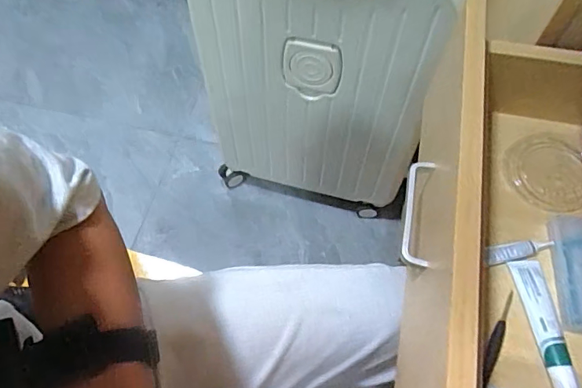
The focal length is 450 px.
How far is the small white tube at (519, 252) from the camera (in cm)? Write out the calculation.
Edge pixels: (486, 257), (553, 245)
Physical size ≈ 6.3 cm
Size in the image = √((553 - 486)² + (257 - 245)²) = 68 px
Distance from the camera = focal length × physical size / size in the image = 450 × 6.3 / 68 = 41.7 cm
